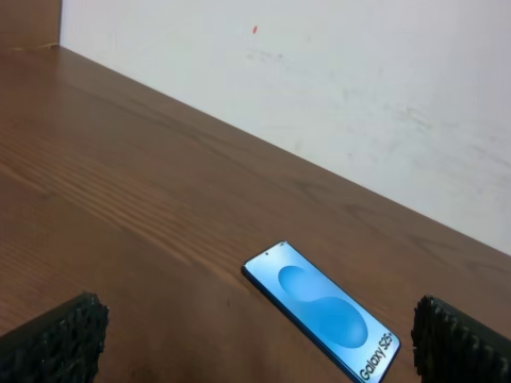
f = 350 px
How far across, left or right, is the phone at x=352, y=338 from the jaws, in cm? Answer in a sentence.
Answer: Centering the tool tip on the phone calls for a sideways translation of 8.2 centimeters right.
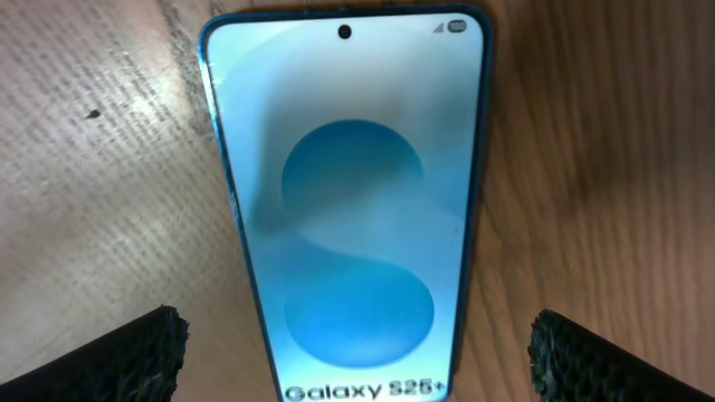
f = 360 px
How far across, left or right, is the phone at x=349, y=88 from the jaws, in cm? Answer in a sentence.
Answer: Centering the tool tip on the phone calls for a sideways translation of 0.2 centimeters left.
